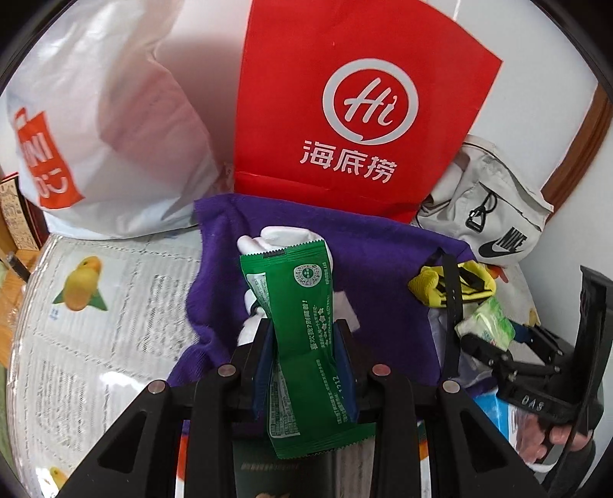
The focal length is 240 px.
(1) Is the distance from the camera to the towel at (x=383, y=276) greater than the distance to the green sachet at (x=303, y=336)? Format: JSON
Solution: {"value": true}
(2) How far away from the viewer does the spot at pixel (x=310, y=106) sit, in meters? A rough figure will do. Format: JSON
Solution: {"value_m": 0.16}
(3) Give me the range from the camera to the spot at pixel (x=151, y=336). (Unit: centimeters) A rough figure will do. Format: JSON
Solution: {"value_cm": 16}
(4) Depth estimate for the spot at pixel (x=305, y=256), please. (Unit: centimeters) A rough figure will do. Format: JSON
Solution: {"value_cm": 12}
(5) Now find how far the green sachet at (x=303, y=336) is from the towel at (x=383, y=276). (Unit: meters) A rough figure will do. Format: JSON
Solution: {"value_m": 0.17}
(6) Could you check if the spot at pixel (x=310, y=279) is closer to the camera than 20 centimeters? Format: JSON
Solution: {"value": true}
